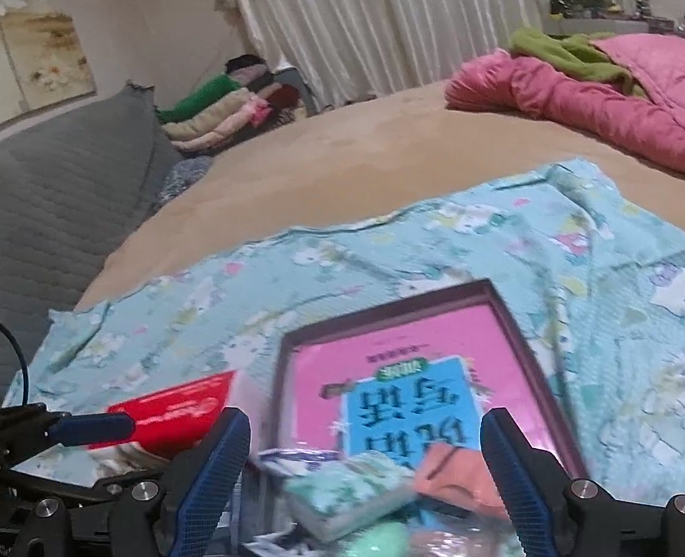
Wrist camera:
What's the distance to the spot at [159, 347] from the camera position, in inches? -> 21.0
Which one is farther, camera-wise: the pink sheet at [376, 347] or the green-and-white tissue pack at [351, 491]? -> pink sheet
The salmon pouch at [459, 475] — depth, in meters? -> 0.212
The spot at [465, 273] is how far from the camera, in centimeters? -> 42.5
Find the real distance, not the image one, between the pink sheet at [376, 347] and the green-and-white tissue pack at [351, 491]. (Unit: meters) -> 0.183
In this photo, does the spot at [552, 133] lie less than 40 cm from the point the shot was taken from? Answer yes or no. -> no
